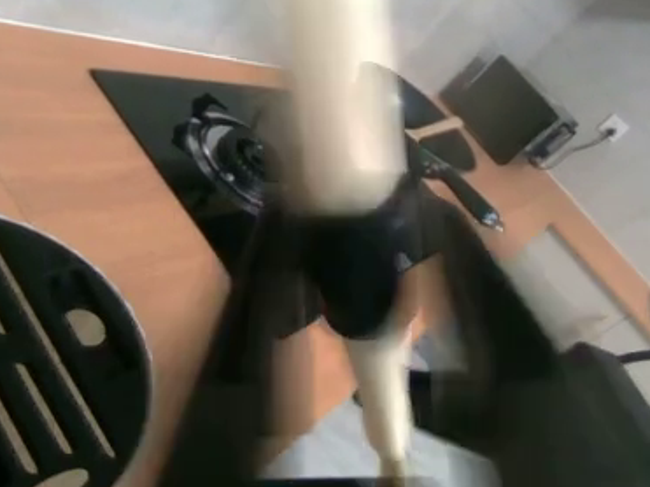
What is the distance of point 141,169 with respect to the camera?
631mm

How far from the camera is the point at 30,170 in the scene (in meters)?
0.53

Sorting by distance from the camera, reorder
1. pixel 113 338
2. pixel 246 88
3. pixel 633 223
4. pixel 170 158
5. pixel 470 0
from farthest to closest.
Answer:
pixel 633 223
pixel 470 0
pixel 246 88
pixel 170 158
pixel 113 338

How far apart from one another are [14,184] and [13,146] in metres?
0.05

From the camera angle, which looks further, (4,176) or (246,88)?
(246,88)

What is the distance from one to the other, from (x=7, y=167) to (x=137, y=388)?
0.39 m

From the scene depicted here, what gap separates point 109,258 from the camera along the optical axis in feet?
1.75

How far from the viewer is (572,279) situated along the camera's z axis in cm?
142.7

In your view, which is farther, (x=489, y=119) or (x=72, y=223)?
(x=489, y=119)

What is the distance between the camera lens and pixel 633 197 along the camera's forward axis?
1.61 metres

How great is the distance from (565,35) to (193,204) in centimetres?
141.6

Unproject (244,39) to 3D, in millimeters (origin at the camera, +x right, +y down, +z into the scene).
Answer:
(-131, -330, 909)

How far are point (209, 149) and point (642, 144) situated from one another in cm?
137.1

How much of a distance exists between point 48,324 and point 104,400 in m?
0.04

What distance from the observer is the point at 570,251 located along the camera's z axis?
143.1 cm

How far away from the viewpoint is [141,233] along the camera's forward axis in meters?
0.58

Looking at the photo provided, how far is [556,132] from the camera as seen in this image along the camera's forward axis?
1419 mm

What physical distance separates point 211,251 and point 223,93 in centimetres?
30.0

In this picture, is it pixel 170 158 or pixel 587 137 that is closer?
pixel 170 158

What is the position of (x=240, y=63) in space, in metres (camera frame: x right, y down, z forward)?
(-0.142, -0.302, 0.947)

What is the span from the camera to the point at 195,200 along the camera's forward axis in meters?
0.66

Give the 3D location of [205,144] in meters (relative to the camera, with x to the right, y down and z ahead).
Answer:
(-0.147, -0.122, 0.693)

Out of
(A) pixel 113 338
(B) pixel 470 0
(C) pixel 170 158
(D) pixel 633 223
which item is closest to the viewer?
(A) pixel 113 338
